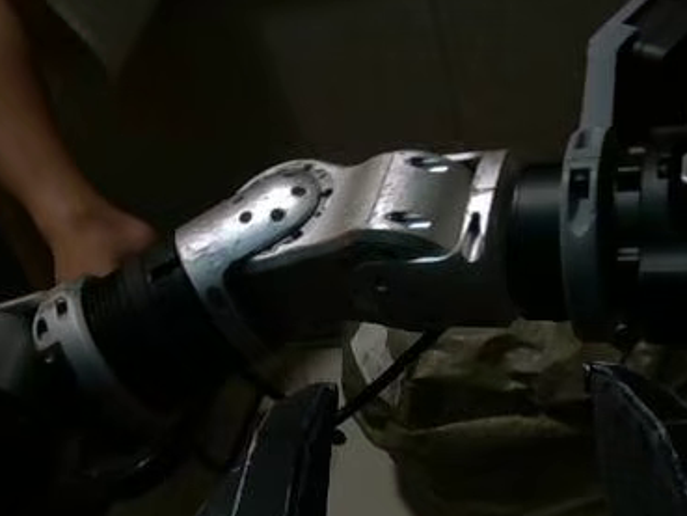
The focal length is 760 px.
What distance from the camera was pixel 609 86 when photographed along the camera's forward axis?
8.61 inches

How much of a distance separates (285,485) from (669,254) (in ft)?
0.474

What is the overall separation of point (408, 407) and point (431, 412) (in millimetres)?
29

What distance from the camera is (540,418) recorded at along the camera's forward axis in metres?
0.822

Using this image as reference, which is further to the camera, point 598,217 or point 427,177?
point 427,177

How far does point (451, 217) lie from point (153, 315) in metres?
0.104

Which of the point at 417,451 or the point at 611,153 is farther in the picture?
the point at 417,451

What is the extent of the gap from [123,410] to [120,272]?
4.8 centimetres

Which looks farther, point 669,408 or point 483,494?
point 483,494

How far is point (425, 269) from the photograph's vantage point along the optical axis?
0.721 ft

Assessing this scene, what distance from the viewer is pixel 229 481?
0.084 metres

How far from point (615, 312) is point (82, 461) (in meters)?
0.196

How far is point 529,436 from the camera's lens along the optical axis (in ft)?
2.695

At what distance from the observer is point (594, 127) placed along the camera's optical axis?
0.677 feet

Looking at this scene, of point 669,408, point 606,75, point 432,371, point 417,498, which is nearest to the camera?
point 669,408

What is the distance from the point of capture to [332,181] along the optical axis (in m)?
0.247

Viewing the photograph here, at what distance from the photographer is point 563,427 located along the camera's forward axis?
0.822 metres

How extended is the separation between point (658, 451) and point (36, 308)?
0.237m

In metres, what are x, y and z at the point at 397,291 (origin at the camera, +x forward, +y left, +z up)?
(0.230, -0.017, -0.010)

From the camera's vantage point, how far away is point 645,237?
0.639 feet

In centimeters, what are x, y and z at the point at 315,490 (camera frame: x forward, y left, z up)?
(9.0, 0.3, -2.8)

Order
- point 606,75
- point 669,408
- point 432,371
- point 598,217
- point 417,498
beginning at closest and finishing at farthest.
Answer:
point 669,408 → point 598,217 → point 606,75 → point 432,371 → point 417,498

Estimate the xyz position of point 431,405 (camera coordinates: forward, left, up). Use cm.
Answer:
(87.0, -10.2, -17.0)
